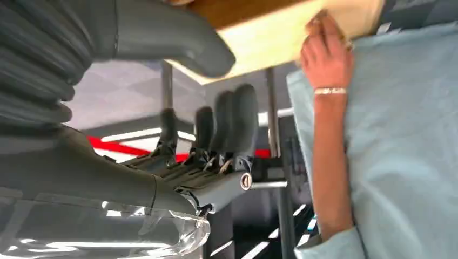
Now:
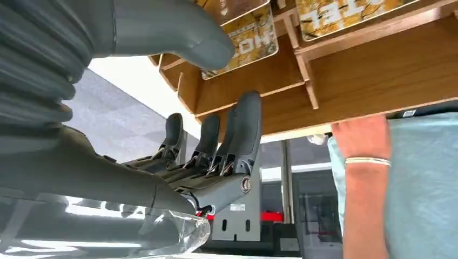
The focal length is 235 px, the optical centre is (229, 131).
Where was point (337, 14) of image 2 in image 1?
out of view
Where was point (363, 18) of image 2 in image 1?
out of view
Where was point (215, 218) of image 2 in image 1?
hidden
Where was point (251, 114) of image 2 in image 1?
moved
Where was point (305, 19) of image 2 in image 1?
out of view
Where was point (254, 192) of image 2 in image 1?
hidden
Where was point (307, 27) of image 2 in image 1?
out of view
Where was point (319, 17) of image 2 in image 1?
out of view
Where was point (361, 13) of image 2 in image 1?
out of view
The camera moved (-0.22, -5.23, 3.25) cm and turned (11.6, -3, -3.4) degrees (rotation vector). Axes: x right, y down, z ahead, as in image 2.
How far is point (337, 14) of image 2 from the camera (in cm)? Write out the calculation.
In image 1: out of view, so can't triangulate
Depth ≈ 12.4 cm
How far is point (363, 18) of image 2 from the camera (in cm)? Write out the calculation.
In image 1: out of view, so can't triangulate
Depth ≈ 11.8 cm
